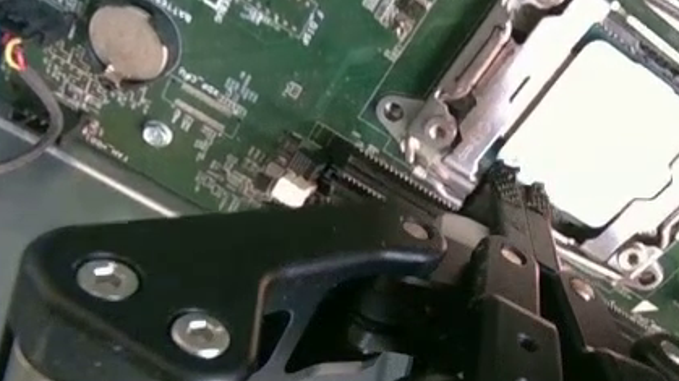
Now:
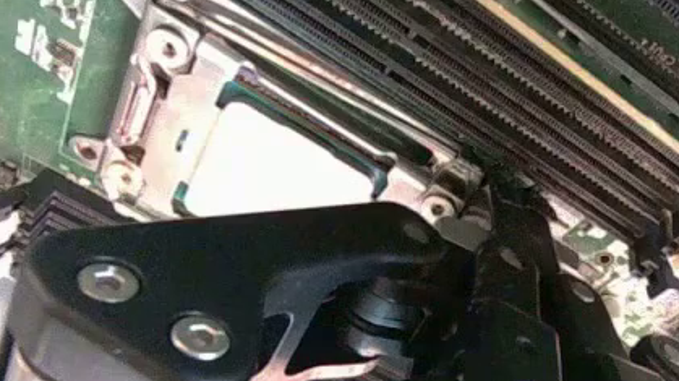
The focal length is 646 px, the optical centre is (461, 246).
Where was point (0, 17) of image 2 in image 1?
out of view
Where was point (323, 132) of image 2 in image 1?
[670, 70]
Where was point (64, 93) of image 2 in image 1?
[392, 50]
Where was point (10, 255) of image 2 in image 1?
hidden
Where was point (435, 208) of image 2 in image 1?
out of view
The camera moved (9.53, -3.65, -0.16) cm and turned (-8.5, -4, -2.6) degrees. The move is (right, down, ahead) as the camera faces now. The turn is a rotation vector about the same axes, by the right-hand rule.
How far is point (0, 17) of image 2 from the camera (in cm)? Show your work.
Same point in image 1: out of view, so can't triangulate
Depth ≈ 14.6 cm
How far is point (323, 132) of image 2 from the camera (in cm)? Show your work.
Same point in image 1: (670, 70)
Lens distortion: small
With the camera's turn undone = (670, 70) rotated by (8.5, 4, 2.6) degrees = (745, -33)
Disparity in x = 745 - 323 = 422 px
Pixels from centre = 745 - 461 = 284 px
Depth = (focal length × move right - pixels from centre × move ahead) / disparity = (646 × 9.53 - 284 × (-0.16)) / 422 = (6156.38 - (-45.44)) / 422 = 6201.82 / 422 = 14.7 cm
